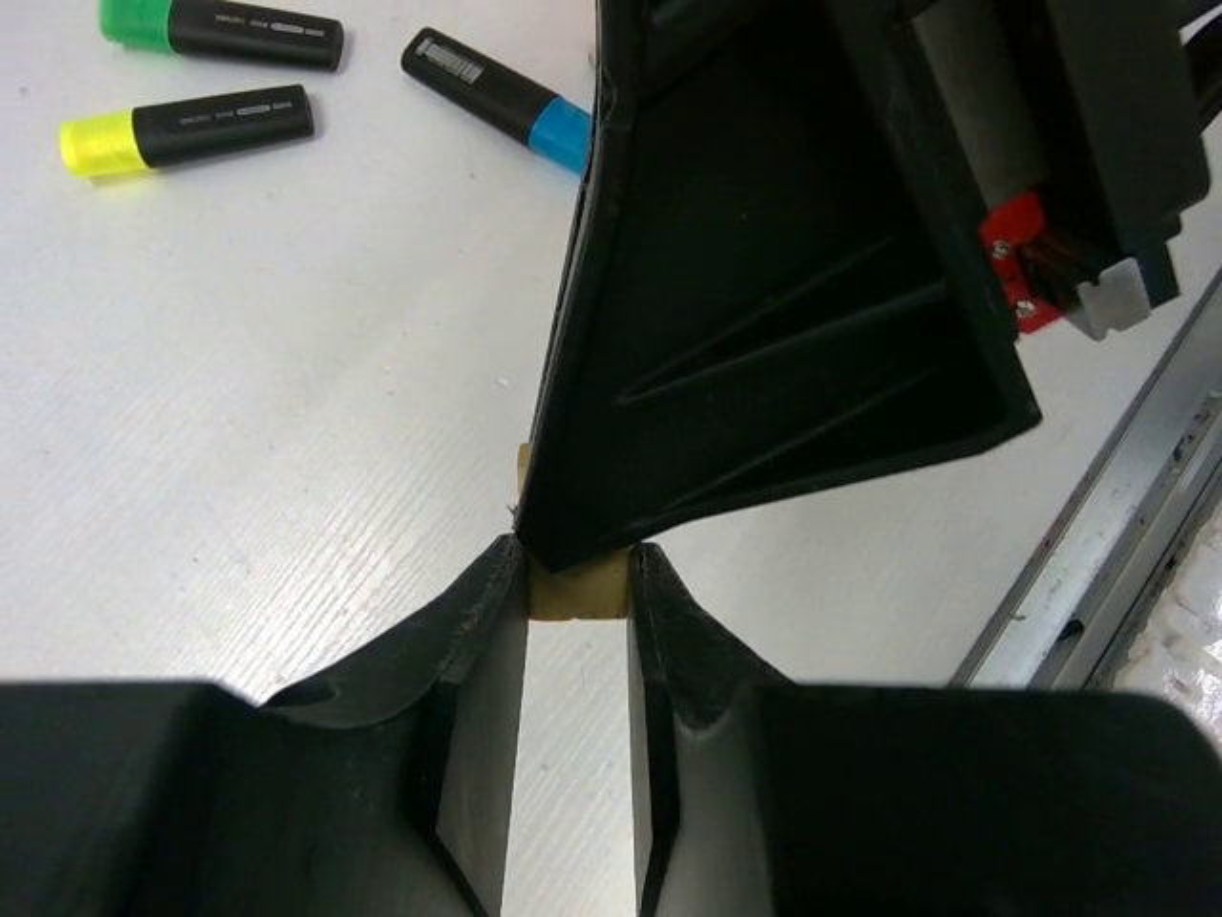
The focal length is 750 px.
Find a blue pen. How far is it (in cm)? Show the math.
Location: (524, 109)
Edge pixels: (487, 122), (514, 74)
Apparent size = sqrt((514 - 487)^2 + (122 - 74)^2) = 55 px
Physical size ≈ 2.4 cm
Distance from the camera = focal length * physical size / apparent size = 750 * 2.4 / 55 = 32.7 cm
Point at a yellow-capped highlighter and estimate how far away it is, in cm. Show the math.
Location: (146, 138)
Edge pixels: (61, 152), (310, 110)
Apparent size = sqrt((310 - 61)^2 + (152 - 110)^2) = 253 px
Physical size ≈ 10.6 cm
Distance from the camera = focal length * physical size / apparent size = 750 * 10.6 / 253 = 31.4 cm
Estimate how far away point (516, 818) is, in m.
0.282
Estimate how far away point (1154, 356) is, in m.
0.317
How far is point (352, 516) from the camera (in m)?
0.303
